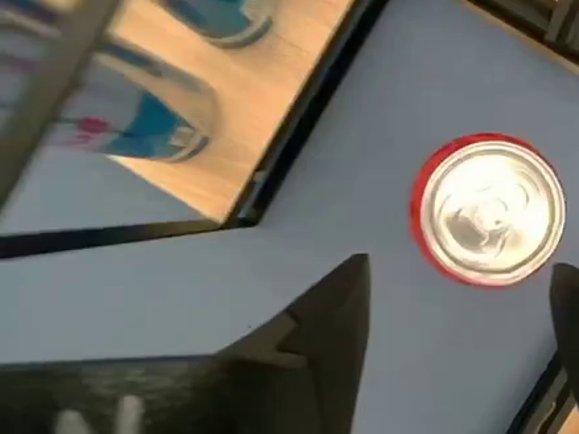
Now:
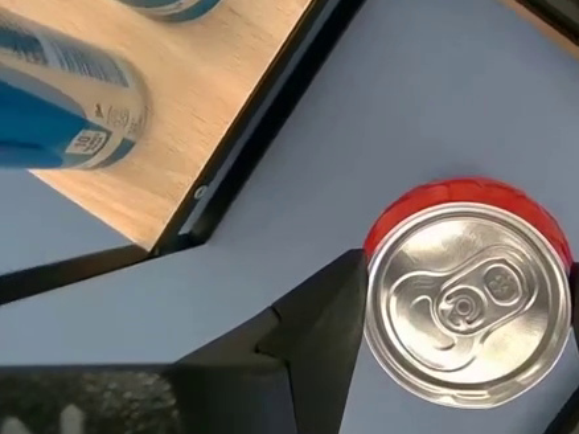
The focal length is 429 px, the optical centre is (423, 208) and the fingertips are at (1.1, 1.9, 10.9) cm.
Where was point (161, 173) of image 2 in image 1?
[229, 163]
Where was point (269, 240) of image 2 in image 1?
[311, 218]
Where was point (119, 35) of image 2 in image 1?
[196, 60]
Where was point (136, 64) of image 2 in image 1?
[209, 81]
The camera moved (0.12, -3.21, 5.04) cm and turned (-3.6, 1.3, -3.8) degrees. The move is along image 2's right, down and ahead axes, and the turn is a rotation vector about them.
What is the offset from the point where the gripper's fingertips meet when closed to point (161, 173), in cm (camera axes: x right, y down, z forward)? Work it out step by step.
Match in image 1: (229, 163)
Lens distortion: small
With the camera's turn undone = (229, 163) rotated by (3.6, -1.3, 3.8) degrees = (220, 122)
Shift in x = 220 − 161 = 59 px
Pixels from centre = 220 − 423 = -203 px
Depth = (focal length × move right − pixels from centre × move ahead) / shift = (429 × 0.12 − (-203) × 5.04) / 59 = (51.48 − (-1023.12)) / 59 = 1074.6 / 59 = 18.2 cm
Right of the camera = (x − centre x) × depth / focal length = (161 − 423) × 18.2 / 429 = -11.1 cm
Down from the camera = (y − centre y) × depth / focal length = (173 − 208) × 18.2 / 429 = -1.5 cm
Offset = (right, down, depth) − fingertips = (-11.1, -1.5, 18.2) − (1.1, 1.9, 10.9) = (-12.2, -3.4, 7.3) cm
Between the fingers? no
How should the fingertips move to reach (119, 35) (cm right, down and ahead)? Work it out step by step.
Match in image 1: (196, 60)
Lens distortion: small
With the camera's turn undone = (196, 60) rotated by (3.6, -1.3, 3.8) degrees = (189, 11)
Shift in x = 189 − 119 = 70 px
Pixels from centre = 189 − 423 = -234 px
Depth = (focal length × move right − pixels from centre × move ahead) / shift = (429 × 0.12 − (-234) × 5.04) / 70 = (51.48 − (-1179.36)) / 70 = 1230.84 / 70 = 17.6 cm
Right of the camera ≈ -12.6 cm
Down from the camera ≈ -7.2 cm
Offset = (right, down, depth) − fingertips = (-12.6, -7.2, 17.6) − (1.1, 1.9, 10.9) = (-13.7, -9.1, 6.7) cm
Between the fingers? no
